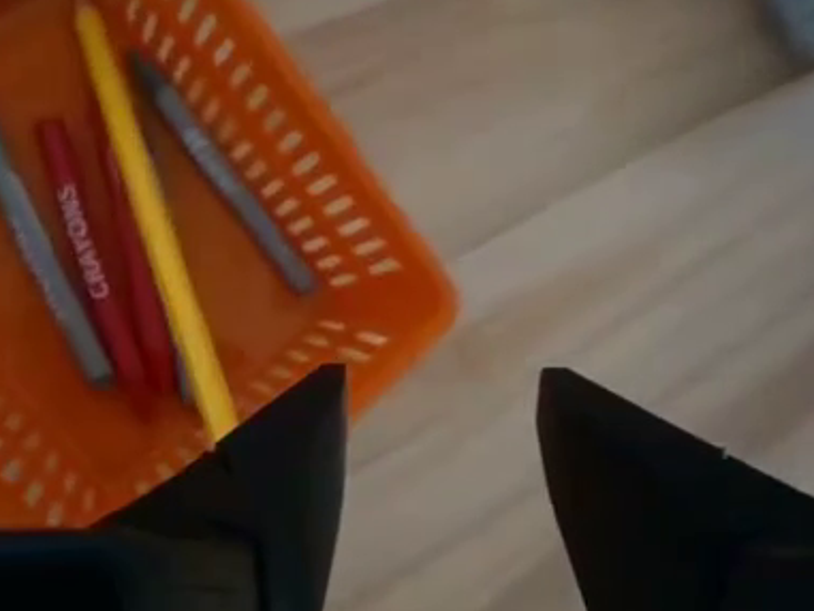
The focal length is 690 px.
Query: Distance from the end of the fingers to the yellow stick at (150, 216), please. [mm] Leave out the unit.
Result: 118
